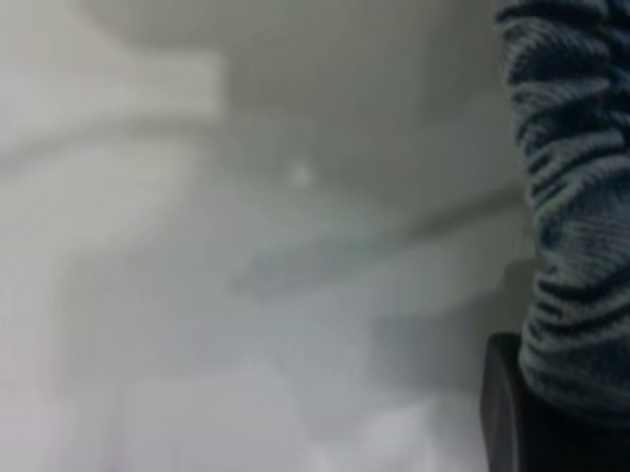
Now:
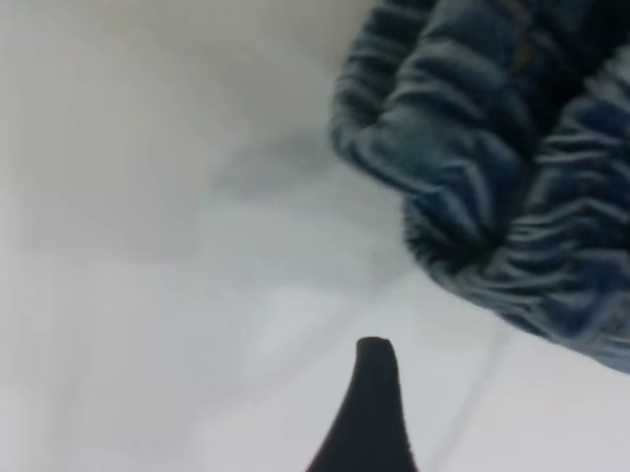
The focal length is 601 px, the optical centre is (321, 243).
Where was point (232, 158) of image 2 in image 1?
out of view
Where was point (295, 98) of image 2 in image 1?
out of view
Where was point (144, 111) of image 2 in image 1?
out of view
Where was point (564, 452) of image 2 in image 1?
out of view
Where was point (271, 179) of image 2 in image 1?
out of view
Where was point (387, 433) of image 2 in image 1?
on the gripper
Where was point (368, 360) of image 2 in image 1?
on the gripper
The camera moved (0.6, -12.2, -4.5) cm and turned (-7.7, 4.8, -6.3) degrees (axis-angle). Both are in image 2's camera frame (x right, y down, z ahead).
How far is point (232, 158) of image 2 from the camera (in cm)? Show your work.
Same point in image 1: out of view, so can't triangulate
Depth by eye ≈ 23.3 cm
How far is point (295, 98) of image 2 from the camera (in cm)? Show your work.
Same point in image 1: out of view, so can't triangulate
Depth by eye ≈ 23.1 cm
